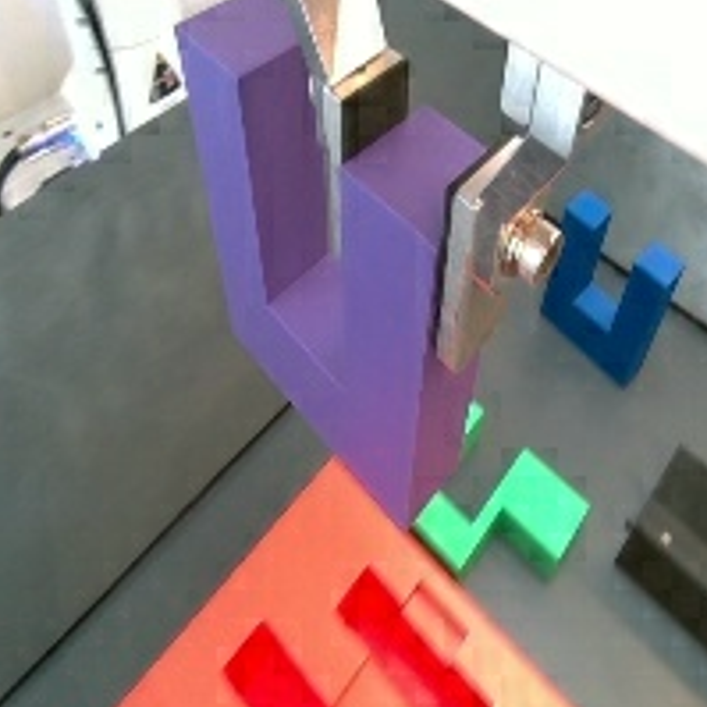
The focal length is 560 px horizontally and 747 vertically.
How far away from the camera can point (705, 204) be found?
21.17 inches

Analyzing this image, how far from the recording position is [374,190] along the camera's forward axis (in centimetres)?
13.7

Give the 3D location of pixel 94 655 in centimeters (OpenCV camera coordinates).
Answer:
(-18.8, 16.4, 40.0)

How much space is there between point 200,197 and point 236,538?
21.0cm

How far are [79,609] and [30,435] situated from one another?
4.03 inches

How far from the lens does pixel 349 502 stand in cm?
39.6

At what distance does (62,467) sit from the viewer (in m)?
0.406

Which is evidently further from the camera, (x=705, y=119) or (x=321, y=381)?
(x=321, y=381)

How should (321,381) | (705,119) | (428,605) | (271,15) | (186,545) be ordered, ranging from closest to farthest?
1. (705,119)
2. (271,15)
3. (321,381)
4. (428,605)
5. (186,545)

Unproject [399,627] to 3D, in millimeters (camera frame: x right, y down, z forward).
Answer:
(32, 143, 379)

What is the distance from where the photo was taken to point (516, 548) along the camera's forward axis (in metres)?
0.432

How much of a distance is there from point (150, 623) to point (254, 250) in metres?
0.297

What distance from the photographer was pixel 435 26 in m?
0.624

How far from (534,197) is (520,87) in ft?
0.056

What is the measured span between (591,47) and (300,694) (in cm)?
36.5

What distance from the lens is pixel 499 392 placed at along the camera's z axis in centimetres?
51.1

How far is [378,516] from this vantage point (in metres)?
0.389

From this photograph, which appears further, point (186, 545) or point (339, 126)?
point (186, 545)

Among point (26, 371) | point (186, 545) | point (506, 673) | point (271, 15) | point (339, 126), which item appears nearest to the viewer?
point (339, 126)

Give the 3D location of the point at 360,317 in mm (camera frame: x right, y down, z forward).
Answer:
(2, -8, 165)

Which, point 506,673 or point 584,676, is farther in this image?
point 584,676

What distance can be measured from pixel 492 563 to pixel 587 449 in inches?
4.93

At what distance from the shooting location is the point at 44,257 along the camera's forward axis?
1.324 feet
